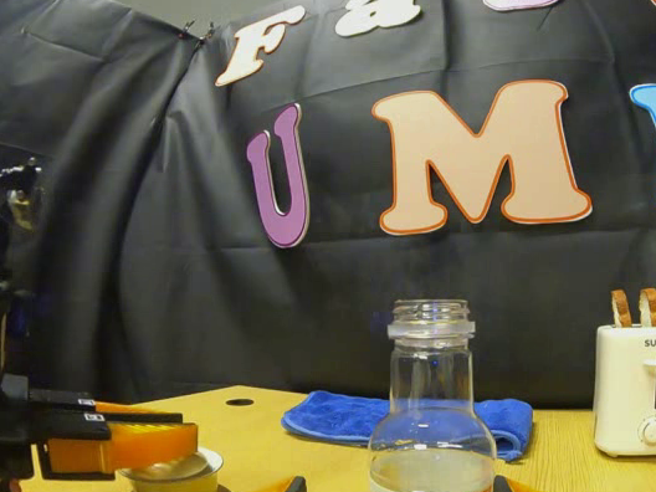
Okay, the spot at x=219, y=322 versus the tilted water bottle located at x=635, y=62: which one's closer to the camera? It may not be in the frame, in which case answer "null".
null
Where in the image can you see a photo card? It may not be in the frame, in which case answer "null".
null
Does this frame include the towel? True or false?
true
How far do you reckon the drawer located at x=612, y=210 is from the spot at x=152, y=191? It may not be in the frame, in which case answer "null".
null
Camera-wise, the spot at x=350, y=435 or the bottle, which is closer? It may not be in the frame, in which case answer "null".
the bottle
